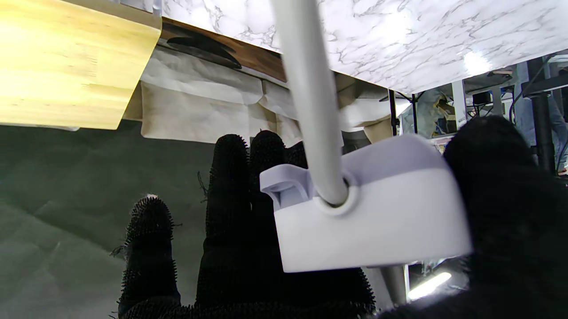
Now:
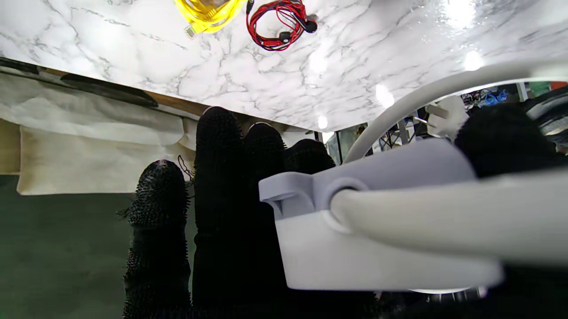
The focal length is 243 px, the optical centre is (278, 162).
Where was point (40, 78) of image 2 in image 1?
hidden
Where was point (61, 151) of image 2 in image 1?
[169, 104]
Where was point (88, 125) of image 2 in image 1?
[188, 83]
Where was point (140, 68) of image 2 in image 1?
[245, 17]
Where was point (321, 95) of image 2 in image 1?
[415, 43]
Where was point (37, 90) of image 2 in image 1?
hidden
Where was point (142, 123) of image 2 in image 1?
[229, 83]
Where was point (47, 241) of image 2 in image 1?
[162, 176]
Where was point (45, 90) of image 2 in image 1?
[156, 52]
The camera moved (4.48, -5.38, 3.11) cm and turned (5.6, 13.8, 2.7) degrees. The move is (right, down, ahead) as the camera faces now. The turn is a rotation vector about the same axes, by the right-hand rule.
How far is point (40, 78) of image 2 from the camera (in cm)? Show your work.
Match in image 1: hidden, so can't triangulate
Depth by eye ≈ 55.1 cm
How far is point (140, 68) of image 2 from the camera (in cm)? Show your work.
Match in image 1: (245, 17)
Lens distortion: small
Corrected for the turn = (245, 17) rotated by (-5.6, -13.8, -2.7) degrees = (179, 42)
Disparity in x = 179 - 140 = 39 px
Pixels from centre = 179 - 278 = -99 px
Depth = (focal length × move right - pixels from centre × move ahead) / disparity = (243 × 4.48 - (-99) × 3.11) / 39 = (1088.64 - (-307.89)) / 39 = 1396.53 / 39 = 35.8 cm
